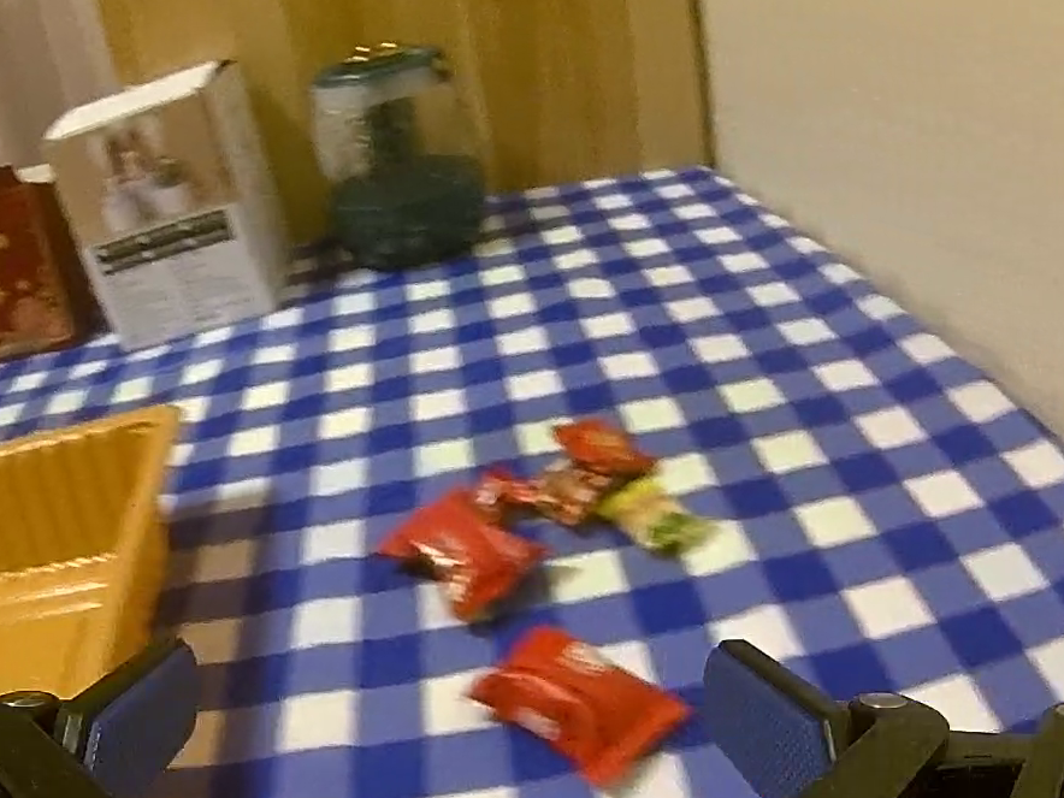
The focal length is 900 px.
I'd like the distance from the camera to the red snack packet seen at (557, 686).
roughly 28.8 cm
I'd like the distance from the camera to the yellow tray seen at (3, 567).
roughly 44.1 cm
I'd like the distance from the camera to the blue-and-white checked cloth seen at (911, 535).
roughly 33.8 cm
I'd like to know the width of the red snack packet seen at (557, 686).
roughly 3.4 cm
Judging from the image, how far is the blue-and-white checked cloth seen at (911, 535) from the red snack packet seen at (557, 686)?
roughly 17.0 cm
